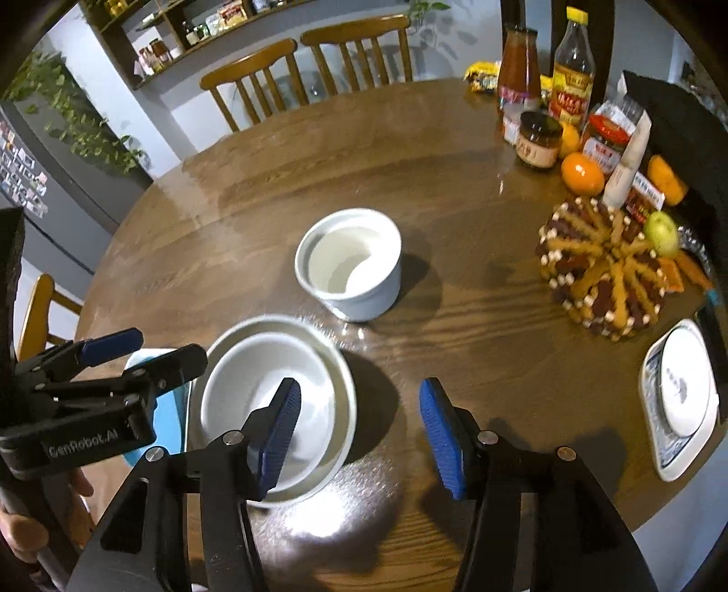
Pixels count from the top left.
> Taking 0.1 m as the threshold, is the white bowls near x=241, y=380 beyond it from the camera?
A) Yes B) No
A
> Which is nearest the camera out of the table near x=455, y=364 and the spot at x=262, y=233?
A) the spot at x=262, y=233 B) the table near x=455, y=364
B
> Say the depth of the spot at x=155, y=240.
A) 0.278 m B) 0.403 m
B
